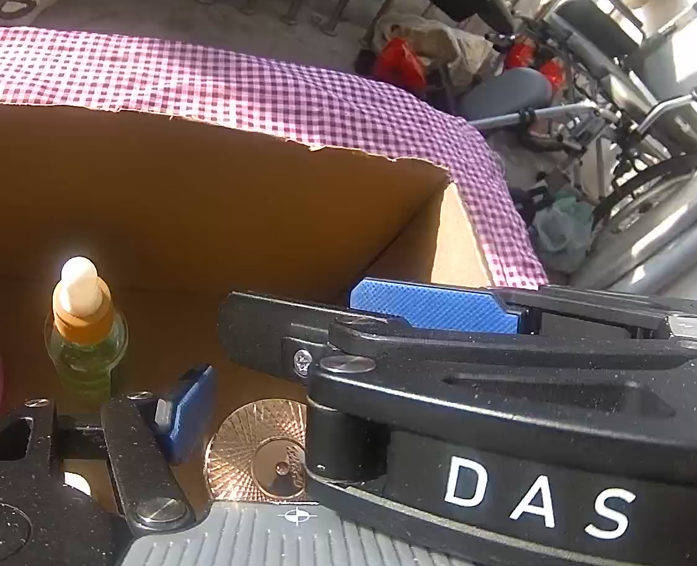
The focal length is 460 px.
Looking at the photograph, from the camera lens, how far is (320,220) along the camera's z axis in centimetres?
20.5

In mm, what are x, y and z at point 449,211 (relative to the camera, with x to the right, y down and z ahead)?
(42, -29, 191)

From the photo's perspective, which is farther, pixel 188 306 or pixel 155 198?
pixel 188 306

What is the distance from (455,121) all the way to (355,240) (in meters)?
0.279

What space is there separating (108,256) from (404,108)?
29.8 cm

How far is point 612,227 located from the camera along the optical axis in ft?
3.660

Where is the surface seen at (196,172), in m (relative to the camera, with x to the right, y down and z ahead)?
(-0.058, -0.042, 0.168)

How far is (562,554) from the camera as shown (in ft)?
0.154

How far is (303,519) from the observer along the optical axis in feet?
0.206

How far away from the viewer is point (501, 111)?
87.0 centimetres

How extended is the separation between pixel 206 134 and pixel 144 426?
108 millimetres

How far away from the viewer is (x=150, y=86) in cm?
29.4

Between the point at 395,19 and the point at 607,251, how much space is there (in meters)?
0.993

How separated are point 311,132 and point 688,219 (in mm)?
950

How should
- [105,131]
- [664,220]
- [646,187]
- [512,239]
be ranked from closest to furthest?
[105,131] → [512,239] → [664,220] → [646,187]

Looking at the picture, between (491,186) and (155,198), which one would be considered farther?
(491,186)

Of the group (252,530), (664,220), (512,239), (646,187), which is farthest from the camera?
(646,187)

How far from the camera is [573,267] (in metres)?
1.192

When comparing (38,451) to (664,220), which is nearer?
(38,451)

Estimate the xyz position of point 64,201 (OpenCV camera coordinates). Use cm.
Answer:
(-11.5, -3.3, 16.2)

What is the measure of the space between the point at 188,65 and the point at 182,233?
0.668 feet

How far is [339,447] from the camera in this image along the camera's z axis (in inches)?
2.64

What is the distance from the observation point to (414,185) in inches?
7.67
